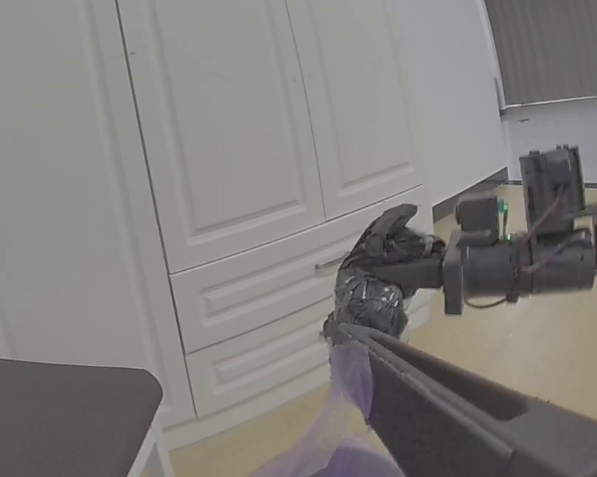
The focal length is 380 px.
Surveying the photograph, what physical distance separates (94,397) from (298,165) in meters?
0.639

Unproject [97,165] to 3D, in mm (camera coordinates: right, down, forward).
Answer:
(-354, -124, 612)

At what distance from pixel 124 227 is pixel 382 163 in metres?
0.687

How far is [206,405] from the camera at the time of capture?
865 millimetres

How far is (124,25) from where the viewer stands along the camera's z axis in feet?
1.913

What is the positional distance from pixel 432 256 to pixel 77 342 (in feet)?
2.058

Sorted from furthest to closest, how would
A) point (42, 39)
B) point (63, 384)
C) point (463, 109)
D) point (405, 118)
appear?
point (463, 109), point (405, 118), point (42, 39), point (63, 384)

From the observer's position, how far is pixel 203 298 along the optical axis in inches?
31.27

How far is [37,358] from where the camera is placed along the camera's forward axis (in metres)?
0.618

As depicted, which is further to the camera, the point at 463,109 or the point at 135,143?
the point at 463,109

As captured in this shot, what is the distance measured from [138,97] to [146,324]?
0.454 metres

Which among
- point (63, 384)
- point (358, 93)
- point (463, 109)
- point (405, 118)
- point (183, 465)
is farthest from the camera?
point (463, 109)

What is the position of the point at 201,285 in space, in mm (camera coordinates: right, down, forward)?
(-193, 100, 786)

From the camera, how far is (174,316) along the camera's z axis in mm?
767

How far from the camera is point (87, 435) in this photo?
1.114 feet

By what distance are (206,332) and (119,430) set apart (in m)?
0.464

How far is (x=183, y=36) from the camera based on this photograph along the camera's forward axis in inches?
25.90

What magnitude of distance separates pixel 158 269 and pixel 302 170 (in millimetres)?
390

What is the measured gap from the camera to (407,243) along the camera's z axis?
411mm

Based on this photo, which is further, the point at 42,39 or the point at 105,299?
the point at 105,299

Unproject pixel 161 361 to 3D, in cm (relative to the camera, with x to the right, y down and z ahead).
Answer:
(-26.7, 26.8, 77.4)

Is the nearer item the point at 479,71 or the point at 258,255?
the point at 258,255

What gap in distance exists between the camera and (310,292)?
962 millimetres
